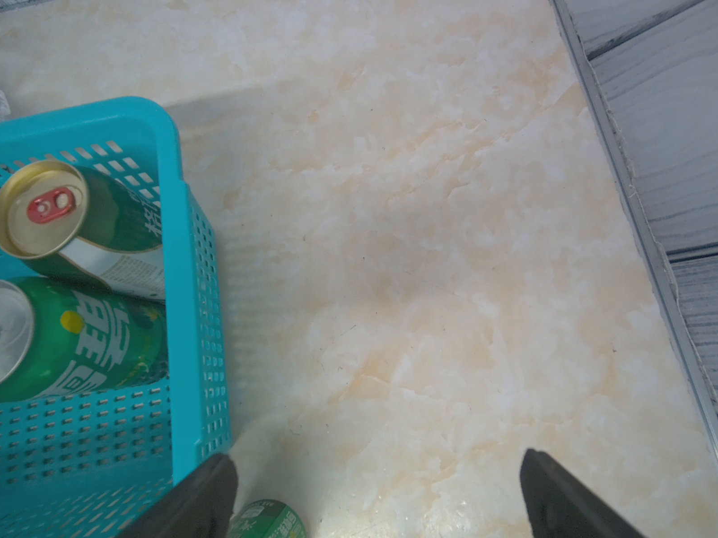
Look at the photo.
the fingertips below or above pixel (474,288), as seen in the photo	Below
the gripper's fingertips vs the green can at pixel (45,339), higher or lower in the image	Lower
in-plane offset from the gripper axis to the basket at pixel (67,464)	Left: 0.258 metres and down: 0.145 metres
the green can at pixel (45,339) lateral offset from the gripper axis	Left: 0.171 metres
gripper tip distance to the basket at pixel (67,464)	0.311 metres
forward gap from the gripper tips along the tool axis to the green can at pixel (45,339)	0.061 metres
